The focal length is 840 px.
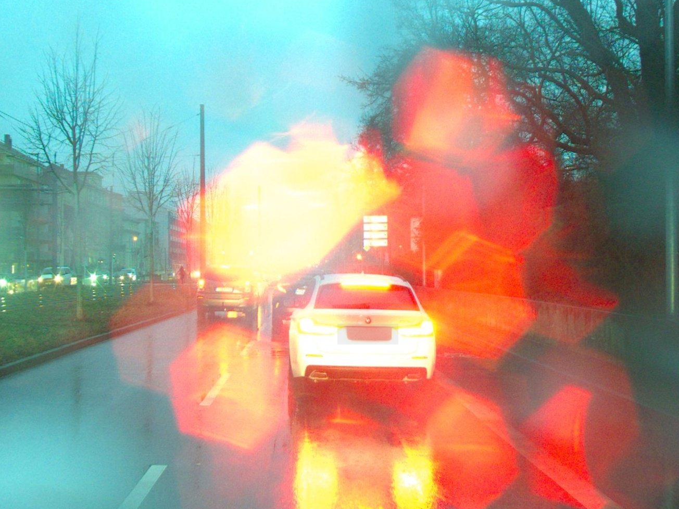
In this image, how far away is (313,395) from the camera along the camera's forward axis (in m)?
9.62

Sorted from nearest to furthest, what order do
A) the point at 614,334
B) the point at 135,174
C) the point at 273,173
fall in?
the point at 614,334
the point at 135,174
the point at 273,173

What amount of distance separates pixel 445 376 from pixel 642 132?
9.89m

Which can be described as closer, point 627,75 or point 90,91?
point 627,75

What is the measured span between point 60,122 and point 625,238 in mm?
13504

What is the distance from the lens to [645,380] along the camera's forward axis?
1198 centimetres

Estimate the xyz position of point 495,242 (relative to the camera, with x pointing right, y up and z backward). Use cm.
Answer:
(477, 34, -2587)

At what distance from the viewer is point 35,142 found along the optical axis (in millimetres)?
20789

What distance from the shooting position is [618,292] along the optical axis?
54.6ft

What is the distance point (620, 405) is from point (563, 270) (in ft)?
38.5

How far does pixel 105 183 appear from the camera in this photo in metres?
21.1

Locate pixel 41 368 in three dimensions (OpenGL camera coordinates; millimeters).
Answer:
(-4413, -1610, -12358)

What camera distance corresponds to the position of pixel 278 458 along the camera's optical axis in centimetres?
950

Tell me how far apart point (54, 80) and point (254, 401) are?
46.7 feet

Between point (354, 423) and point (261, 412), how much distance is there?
3.51ft

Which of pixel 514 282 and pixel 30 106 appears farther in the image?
pixel 514 282

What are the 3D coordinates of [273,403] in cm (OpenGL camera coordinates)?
(-76, -163, -957)

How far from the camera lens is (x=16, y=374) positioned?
11784 mm

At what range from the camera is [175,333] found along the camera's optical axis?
2499 centimetres

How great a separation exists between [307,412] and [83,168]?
1353cm

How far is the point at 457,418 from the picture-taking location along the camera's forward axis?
972cm

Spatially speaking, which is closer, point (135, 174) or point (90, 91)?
point (90, 91)

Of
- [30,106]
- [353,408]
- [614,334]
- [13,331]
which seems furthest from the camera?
[30,106]
